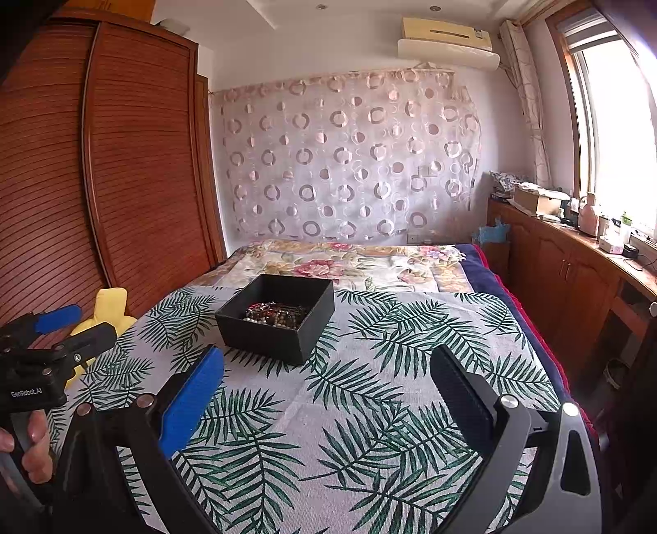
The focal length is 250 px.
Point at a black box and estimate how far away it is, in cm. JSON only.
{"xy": [288, 345], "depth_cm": 28.7}
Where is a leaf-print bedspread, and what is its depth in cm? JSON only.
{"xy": [345, 442], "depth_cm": 19.9}
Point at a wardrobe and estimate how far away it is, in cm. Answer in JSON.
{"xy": [142, 197], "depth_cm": 85.1}
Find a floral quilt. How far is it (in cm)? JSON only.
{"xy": [430, 269], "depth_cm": 117.0}
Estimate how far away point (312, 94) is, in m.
1.72
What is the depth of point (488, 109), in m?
1.48
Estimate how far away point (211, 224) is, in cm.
136.9
